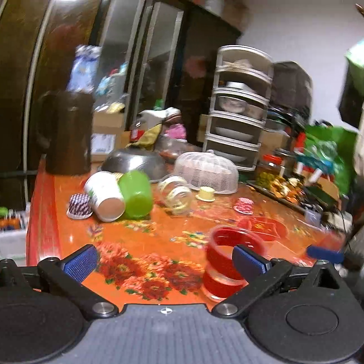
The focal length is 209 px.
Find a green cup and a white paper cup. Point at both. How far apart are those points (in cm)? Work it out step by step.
Green cup: pixel (136, 193), depth ≈ 37.1 cm
White paper cup: pixel (106, 196), depth ≈ 34.0 cm
Gap in the image plane ≈ 4.8 cm
Depth gap = 37.1 - 34.0 = 3.1 cm
Straight-line distance = √(gap in the image plane² + depth gap²) = √(4.8² + 3.1²) = 5.7 cm
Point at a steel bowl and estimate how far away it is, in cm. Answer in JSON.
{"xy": [133, 164], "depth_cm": 61.4}
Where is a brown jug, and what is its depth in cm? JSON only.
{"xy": [66, 133], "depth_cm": 52.7}
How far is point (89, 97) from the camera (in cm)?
54.1
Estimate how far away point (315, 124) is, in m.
1.063
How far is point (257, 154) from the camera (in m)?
0.777
